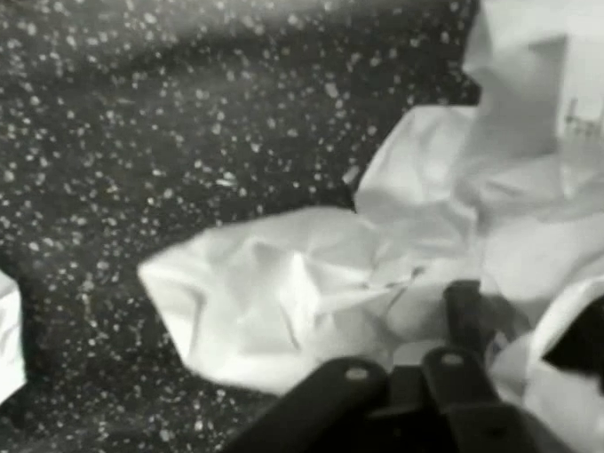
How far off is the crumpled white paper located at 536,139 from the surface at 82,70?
That's roughly 11.4 cm.
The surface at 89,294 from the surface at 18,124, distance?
It comes to 5.0 cm.
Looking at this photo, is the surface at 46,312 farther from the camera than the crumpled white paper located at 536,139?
Yep.
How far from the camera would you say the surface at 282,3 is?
The depth is 15.9 cm.
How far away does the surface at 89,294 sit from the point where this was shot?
Depth: 19.8 cm.
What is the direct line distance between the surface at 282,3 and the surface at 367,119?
Close to 3.4 cm.
